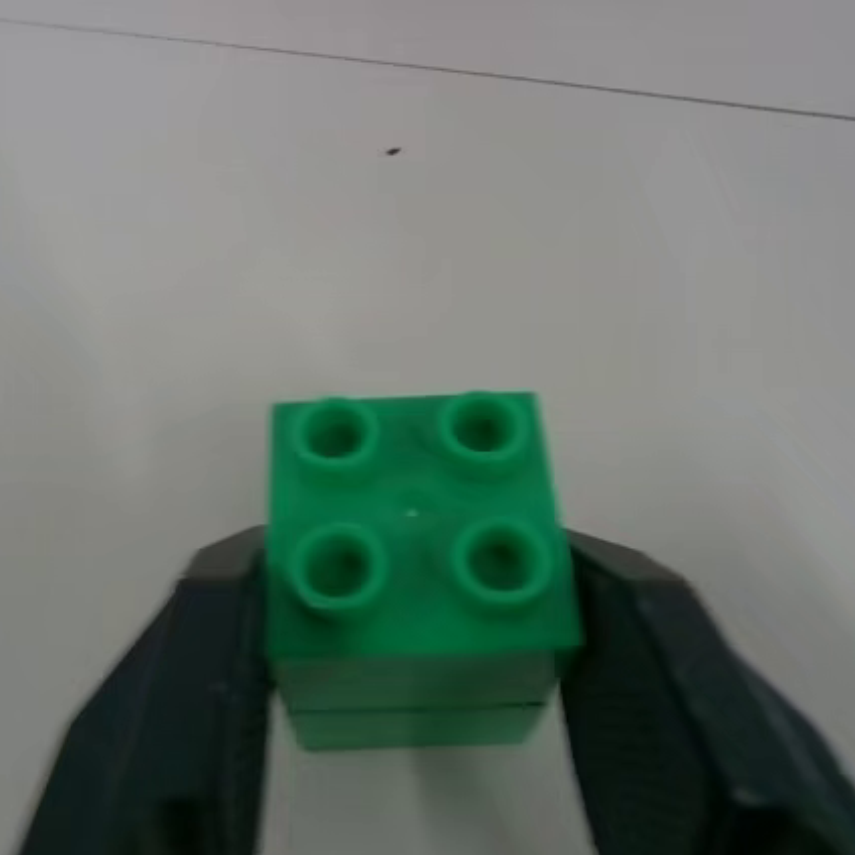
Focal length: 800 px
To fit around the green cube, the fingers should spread 0.032 m.
